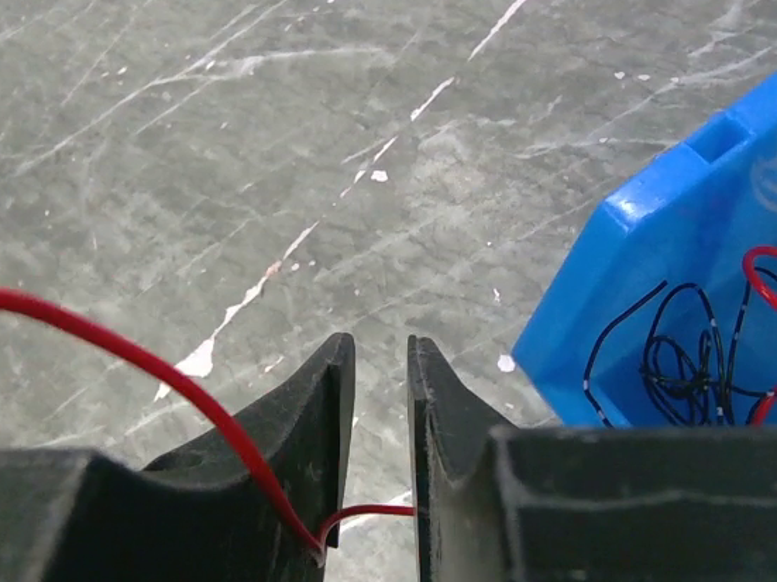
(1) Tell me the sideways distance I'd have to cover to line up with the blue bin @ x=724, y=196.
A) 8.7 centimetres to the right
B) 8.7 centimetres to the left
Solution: A
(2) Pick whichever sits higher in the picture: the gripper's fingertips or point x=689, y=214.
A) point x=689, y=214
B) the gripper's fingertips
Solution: A
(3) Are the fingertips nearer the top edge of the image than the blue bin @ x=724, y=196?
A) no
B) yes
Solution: A
